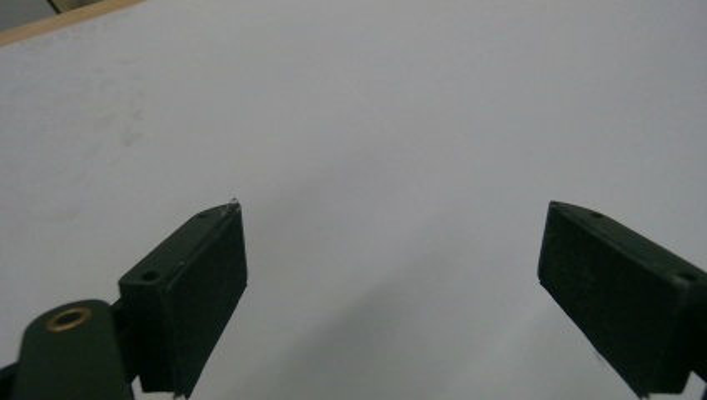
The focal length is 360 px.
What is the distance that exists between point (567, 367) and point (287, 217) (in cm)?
13.2

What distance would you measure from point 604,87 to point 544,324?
0.16 meters

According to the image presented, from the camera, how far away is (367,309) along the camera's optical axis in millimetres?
149

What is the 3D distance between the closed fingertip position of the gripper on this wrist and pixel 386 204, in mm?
66

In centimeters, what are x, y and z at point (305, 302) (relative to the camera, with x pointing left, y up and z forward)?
(2.0, -4.3, 15.3)

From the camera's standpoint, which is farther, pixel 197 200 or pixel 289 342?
pixel 197 200

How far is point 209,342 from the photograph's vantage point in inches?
3.11

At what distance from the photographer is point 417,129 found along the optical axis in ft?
0.69

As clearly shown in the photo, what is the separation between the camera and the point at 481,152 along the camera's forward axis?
0.20m

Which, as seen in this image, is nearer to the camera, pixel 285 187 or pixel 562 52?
pixel 285 187

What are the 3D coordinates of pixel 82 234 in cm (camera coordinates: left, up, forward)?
(13.7, -1.7, 18.2)

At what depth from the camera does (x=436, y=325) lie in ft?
0.47

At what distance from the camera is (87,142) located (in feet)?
0.73

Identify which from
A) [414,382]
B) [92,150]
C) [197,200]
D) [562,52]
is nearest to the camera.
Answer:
[414,382]

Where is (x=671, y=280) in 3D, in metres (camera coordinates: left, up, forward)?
(-0.056, -0.014, 0.063)

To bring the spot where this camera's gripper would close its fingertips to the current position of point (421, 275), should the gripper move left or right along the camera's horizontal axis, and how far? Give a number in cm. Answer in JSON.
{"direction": "right", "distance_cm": 1.9}

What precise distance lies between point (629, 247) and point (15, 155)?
30.2 cm

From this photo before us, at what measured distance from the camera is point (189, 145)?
8.43 inches

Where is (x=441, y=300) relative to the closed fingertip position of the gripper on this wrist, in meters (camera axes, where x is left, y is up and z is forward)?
(-0.026, -0.034, 0.035)

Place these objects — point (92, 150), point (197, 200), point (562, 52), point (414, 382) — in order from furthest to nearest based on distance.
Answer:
point (562, 52) > point (92, 150) > point (197, 200) > point (414, 382)

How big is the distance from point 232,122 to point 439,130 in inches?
4.93

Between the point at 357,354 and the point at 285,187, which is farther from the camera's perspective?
the point at 285,187

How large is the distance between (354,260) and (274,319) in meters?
0.04

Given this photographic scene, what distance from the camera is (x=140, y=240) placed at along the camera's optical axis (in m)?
0.18

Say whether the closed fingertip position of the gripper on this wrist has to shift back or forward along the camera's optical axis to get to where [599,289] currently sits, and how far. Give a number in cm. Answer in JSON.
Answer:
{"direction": "back", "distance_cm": 3.5}

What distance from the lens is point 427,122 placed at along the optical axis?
21.1 centimetres

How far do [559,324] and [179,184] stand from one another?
19.3 cm
